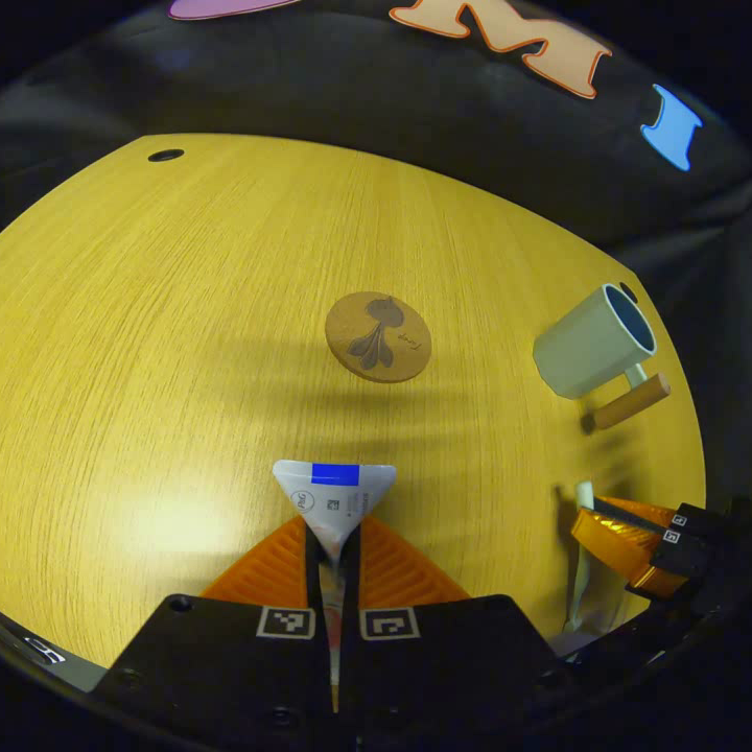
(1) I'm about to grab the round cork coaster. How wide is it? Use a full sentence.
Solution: To fit around the round cork coaster, the fingers should spread 3.2 inches.
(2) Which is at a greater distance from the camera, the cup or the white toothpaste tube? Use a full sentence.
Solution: Given the cup and the white toothpaste tube, the farther one from the lens is the cup.
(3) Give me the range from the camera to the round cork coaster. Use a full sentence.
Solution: Measured from the camera, the round cork coaster is 9.2 inches away.
